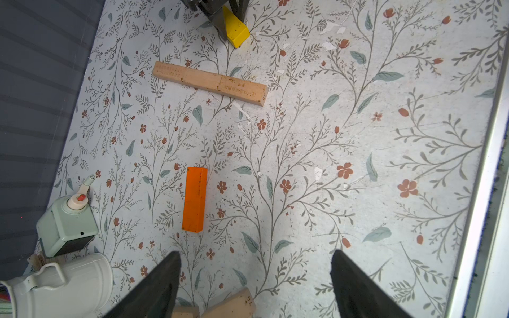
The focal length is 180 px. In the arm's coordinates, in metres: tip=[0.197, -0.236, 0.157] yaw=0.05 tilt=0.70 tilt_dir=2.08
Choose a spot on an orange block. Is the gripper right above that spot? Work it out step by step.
Orange block: at (197, 173)
Spot straight below the gripper: (293, 217)
Gap right in the image: about -0.139 m
Gap up in the image: about 0.054 m
Image right, in the arm's axes = (cos(yaw), sin(yaw)) = (cos(0.05), sin(0.05)) = (0.999, 0.050)
Image up, in the arm's axes = (-sin(yaw), cos(yaw)) = (-0.050, 0.999)
Move = gap right * image right + gap up * image up = -0.139 * (0.999, 0.050) + 0.054 * (-0.050, 0.999) = (-0.142, 0.047) m
Goal = tip + move = (0.197, -0.236) + (-0.142, 0.047) = (0.055, -0.189) m
Length of the move = sqrt((-0.142)^2 + 0.047^2) = 0.150 m
Lined up (within 0.02 m)? 0.150 >= 0.02, so no
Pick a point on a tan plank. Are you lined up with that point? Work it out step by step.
Tan plank: at (250, 92)
Spot straight below the gripper: (293, 217)
Gap right in the image: about -0.053 m
Gap up in the image: about 0.160 m
Image right, in the arm's axes = (cos(yaw), sin(yaw)) = (cos(0.05), sin(0.05)) = (0.999, 0.050)
Image up, in the arm's axes = (-sin(yaw), cos(yaw)) = (-0.050, 0.999)
Move = gap right * image right + gap up * image up = -0.053 * (0.999, 0.050) + 0.160 * (-0.050, 0.999) = (-0.061, 0.157) m
Goal = tip + move = (0.197, -0.236) + (-0.061, 0.157) = (0.136, -0.079) m
Length of the move = sqrt((-0.061)^2 + 0.157^2) = 0.168 m
Lined up (within 0.02 m)? 0.168 >= 0.02, so no
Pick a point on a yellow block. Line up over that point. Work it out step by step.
Yellow block: at (237, 32)
Spot straight below the gripper: (293, 217)
Gap right in the image: about -0.071 m
Gap up in the image: about 0.249 m
Image right, in the arm's axes = (cos(yaw), sin(yaw)) = (cos(0.05), sin(0.05)) = (0.999, 0.050)
Image up, in the arm's axes = (-sin(yaw), cos(yaw)) = (-0.050, 0.999)
Move = gap right * image right + gap up * image up = -0.071 * (0.999, 0.050) + 0.249 * (-0.050, 0.999) = (-0.083, 0.245) m
Goal = tip + move = (0.197, -0.236) + (-0.083, 0.245) = (0.114, 0.009) m
Length of the move = sqrt((-0.083)^2 + 0.245^2) = 0.259 m
Lined up already (within 0.02 m)? 0.259 >= 0.02, so no
